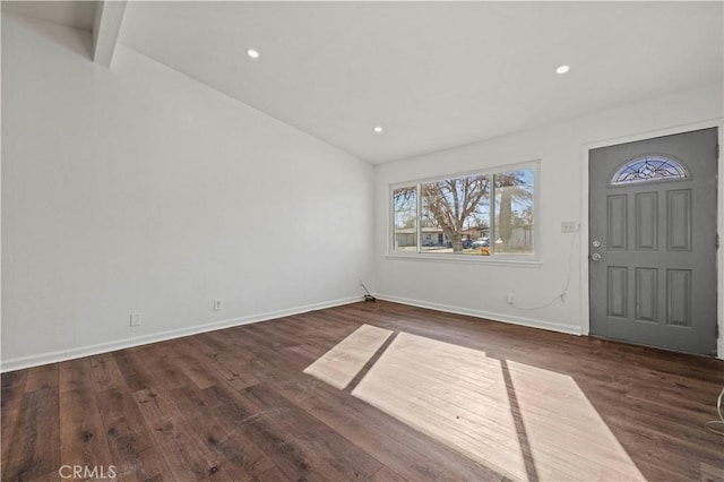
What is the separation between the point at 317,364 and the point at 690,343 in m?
3.66

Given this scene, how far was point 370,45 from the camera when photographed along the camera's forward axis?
2.93 meters

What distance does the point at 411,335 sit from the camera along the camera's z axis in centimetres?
372

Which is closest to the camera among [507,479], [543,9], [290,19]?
[507,479]

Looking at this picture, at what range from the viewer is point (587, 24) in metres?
2.39

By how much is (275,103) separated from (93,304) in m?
3.13

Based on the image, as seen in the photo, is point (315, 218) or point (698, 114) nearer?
point (698, 114)

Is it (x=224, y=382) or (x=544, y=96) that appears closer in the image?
(x=224, y=382)

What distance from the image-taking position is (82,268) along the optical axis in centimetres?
311

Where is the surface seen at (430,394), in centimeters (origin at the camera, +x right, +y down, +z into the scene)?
(51, 114, 232)

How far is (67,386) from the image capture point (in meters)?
2.45

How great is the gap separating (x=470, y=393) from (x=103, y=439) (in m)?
2.36

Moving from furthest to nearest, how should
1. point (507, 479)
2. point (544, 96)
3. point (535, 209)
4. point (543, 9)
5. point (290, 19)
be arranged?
point (535, 209) → point (544, 96) → point (290, 19) → point (543, 9) → point (507, 479)

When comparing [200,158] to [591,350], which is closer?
[591,350]

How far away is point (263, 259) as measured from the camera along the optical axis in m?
4.47

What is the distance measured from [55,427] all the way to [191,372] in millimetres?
880

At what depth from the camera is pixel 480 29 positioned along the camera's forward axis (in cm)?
259

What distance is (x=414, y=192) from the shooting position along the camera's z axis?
18.5 ft

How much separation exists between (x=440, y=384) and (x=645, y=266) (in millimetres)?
2677

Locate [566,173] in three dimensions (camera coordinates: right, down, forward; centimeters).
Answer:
(249, -82, 379)

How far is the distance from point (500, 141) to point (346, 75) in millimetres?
2359

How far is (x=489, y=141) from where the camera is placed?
4.48 m

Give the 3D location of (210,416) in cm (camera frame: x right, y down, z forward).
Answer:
(-98, 114, 202)
